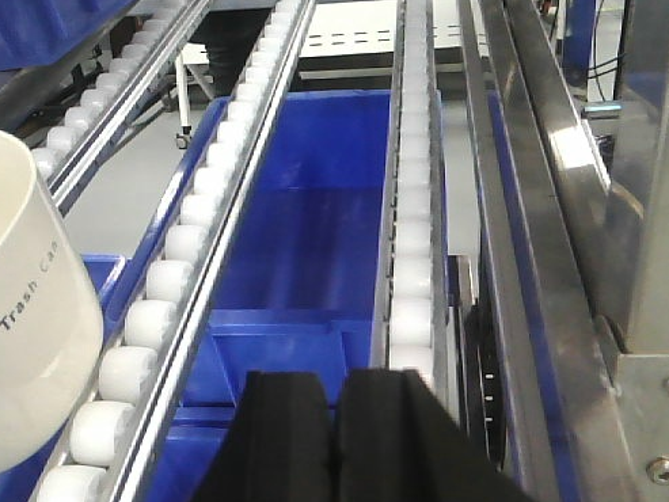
depth of the roller rail at column 156, row 314 = 37.4 cm
camera-to-spot at pixel column 329, row 474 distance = 9.0 cm
camera proximity the spot at pixel column 535, row 296 vs the spot at pixel column 270, row 220 = The spot at pixel column 535, row 296
the spot at pixel column 45, row 339 z-depth = 30.1 cm
distance from camera to the spot at pixel column 40, row 407 = 31.2 cm
depth offset the spot at pixel column 338, row 194 relative to the spot at pixel column 645, row 137 = 82.7 cm
point-to-point distance the spot at pixel column 45, row 339–the spot at pixel column 329, row 474 = 24.7 cm
